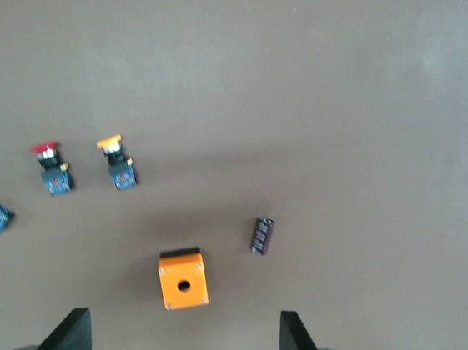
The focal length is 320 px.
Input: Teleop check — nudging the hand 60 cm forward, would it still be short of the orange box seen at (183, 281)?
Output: no
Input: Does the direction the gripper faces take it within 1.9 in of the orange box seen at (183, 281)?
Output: no
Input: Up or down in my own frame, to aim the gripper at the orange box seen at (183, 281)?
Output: down
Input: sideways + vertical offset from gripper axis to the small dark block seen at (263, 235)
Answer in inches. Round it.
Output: right: 4 in / down: 2 in
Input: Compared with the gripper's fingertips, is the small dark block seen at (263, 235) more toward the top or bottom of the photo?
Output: top
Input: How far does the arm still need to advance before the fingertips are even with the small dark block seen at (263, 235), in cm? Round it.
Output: 39 cm
